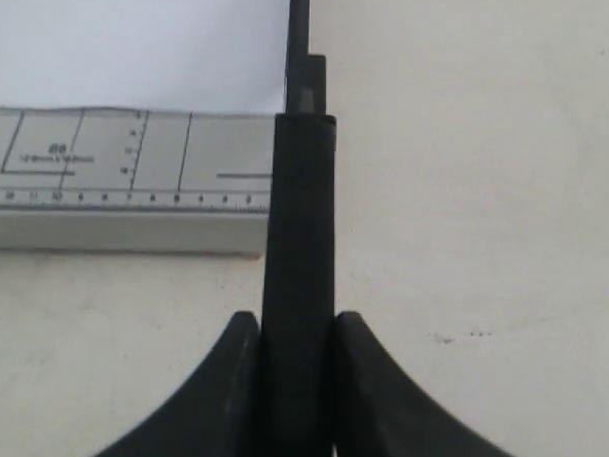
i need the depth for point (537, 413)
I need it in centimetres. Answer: 20.9cm.
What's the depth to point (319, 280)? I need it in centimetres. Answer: 10.9cm.
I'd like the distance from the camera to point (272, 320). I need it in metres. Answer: 0.105m.
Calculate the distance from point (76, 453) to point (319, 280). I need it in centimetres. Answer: 15.3cm.
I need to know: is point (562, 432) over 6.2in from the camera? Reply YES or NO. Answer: YES.
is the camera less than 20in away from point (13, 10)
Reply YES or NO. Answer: YES.
